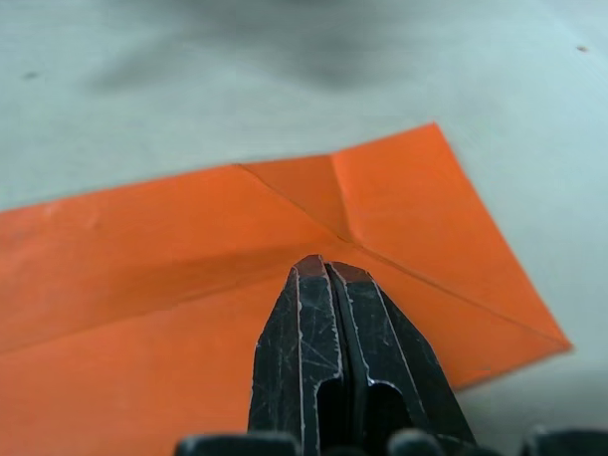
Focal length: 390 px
the surface at (x=403, y=84) / the surface at (x=11, y=204) distance - 142 mm
closer one (the surface at (x=363, y=290), the surface at (x=403, y=84)) - the surface at (x=363, y=290)
depth order the surface at (x=24, y=274) vs the surface at (x=272, y=88) - farther - the surface at (x=272, y=88)
distance camera to the surface at (x=11, y=204) - 113 mm
closer one (the surface at (x=21, y=157), the surface at (x=177, y=41)) - the surface at (x=21, y=157)
the surface at (x=24, y=274) to the surface at (x=177, y=41) straight line - 105 mm
3D distance between the surface at (x=21, y=157) and the surface at (x=272, y=88) - 89 mm
